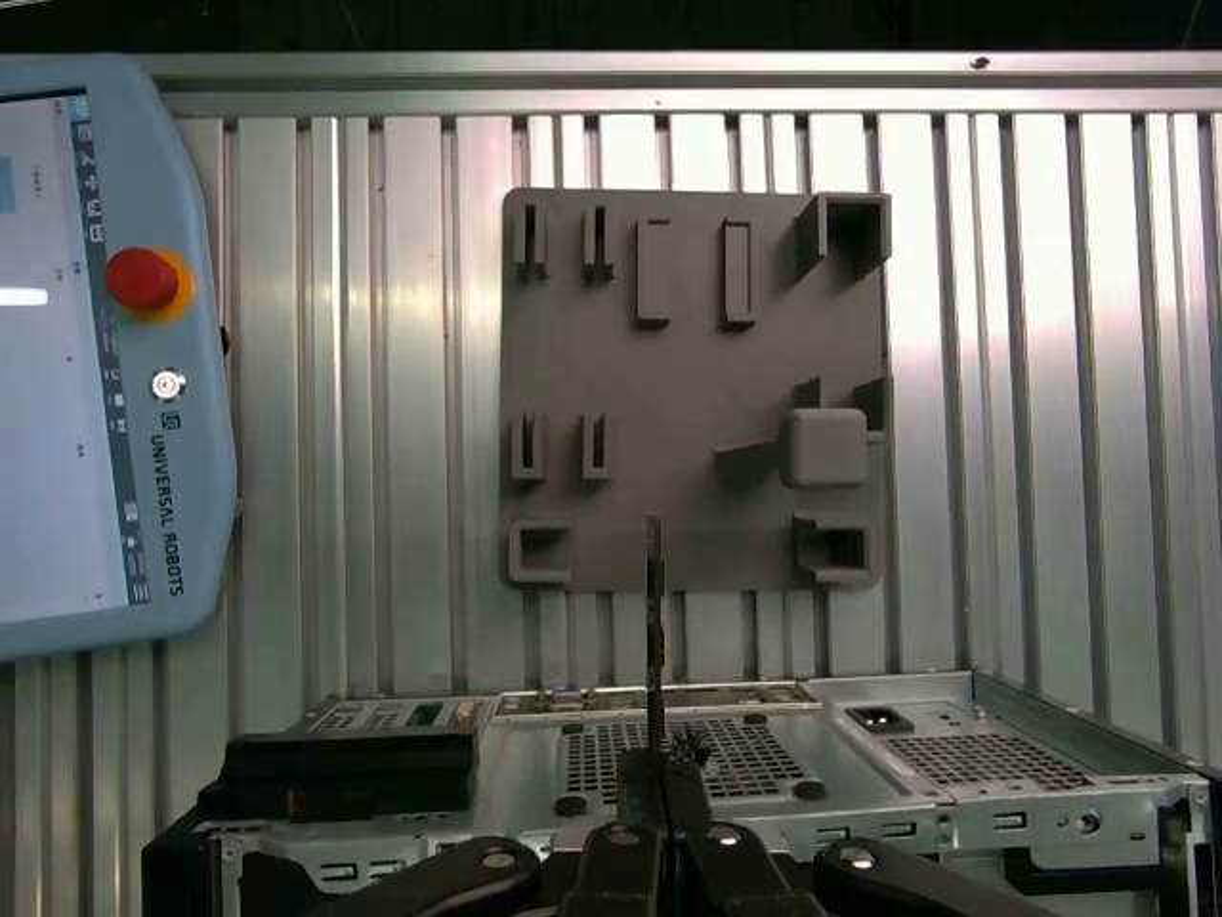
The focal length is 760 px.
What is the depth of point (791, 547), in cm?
41.0
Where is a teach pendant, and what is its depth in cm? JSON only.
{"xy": [98, 363], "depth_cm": 37.1}
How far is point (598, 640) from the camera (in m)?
0.410
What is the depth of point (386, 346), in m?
0.409
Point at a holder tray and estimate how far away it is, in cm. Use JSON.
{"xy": [688, 383], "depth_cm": 40.9}
